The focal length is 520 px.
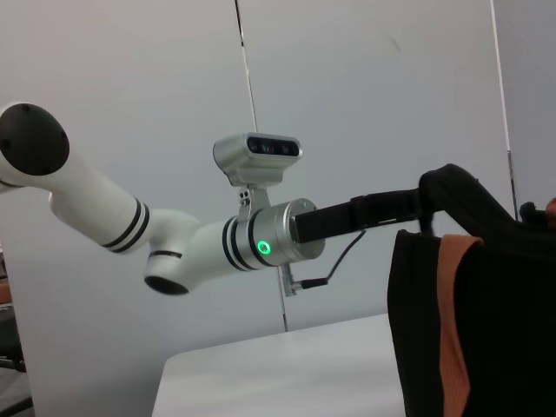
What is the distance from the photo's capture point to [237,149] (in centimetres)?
49.1

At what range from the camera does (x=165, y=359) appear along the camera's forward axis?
32.28 inches

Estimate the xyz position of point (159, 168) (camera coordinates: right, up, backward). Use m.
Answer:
(-0.191, 0.063, -0.809)

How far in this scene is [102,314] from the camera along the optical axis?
31.65 inches

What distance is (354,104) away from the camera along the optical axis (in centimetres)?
84.6

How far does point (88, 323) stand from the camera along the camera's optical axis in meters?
0.802

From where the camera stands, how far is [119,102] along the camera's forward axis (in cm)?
79.7

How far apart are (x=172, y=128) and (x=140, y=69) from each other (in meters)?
0.098

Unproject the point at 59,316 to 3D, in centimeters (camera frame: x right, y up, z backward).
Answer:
(-33.6, -16.0, -79.5)

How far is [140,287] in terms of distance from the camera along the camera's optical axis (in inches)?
31.90

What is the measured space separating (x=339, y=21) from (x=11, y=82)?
1.646 ft

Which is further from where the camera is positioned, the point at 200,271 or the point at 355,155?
the point at 355,155

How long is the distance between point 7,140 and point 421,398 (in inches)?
14.18

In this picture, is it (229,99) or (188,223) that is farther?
(229,99)

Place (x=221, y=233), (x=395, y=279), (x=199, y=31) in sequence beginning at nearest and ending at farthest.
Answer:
(x=395, y=279) → (x=221, y=233) → (x=199, y=31)

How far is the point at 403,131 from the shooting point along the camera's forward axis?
859 millimetres

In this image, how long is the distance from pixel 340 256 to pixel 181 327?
275 mm

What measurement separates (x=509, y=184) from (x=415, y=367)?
25.09 inches

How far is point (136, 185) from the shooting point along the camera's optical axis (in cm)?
80.5

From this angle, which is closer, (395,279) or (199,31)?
(395,279)

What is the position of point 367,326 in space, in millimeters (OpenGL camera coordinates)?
(126, -177, -803)

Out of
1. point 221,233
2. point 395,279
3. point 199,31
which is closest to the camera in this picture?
point 395,279

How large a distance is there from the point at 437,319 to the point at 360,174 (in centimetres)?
54.1
